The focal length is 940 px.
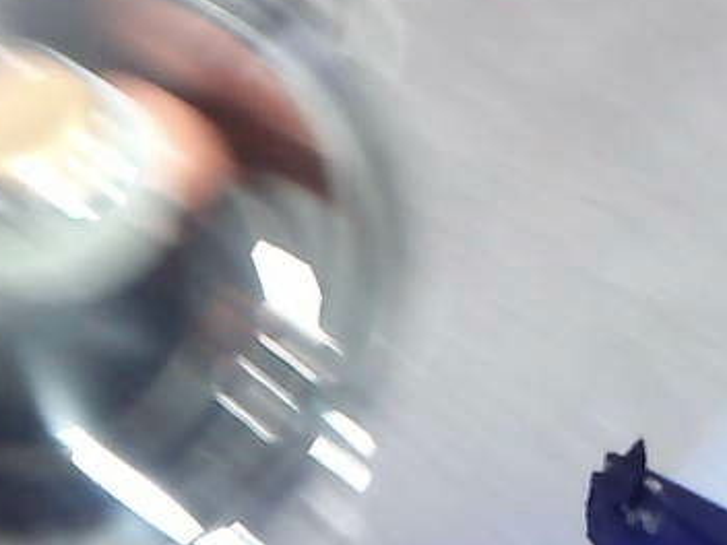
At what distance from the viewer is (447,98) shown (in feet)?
1.70

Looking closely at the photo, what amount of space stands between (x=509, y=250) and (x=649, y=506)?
397 mm

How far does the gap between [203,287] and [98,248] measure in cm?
11.8

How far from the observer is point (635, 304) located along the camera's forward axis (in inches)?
19.82

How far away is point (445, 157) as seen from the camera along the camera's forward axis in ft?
1.66

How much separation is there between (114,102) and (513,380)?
0.27m

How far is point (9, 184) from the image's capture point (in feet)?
0.76

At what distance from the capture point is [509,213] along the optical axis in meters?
0.50

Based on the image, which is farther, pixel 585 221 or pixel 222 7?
pixel 585 221

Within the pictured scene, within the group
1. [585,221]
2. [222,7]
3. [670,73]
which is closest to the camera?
[222,7]

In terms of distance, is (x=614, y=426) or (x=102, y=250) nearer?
(x=102, y=250)

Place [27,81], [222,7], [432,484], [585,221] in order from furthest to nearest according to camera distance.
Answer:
[585,221], [432,484], [222,7], [27,81]

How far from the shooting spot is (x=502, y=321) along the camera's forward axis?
479 mm

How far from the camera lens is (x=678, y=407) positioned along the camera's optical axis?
0.49 meters

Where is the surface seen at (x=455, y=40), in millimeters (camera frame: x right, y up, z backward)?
(50, 129, -533)

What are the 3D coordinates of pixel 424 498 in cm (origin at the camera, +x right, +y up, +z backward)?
(2.8, -10.5, -43.6)

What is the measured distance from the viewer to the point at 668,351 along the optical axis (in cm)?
49.9

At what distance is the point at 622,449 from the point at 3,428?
0.963 feet

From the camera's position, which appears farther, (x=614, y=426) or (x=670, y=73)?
(x=670, y=73)

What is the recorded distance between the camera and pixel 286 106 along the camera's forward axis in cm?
34.5

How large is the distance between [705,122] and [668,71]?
3.7 centimetres

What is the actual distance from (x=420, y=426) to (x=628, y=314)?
132 millimetres

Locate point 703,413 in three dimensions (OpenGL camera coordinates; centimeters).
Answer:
(17.1, -7.2, -49.1)
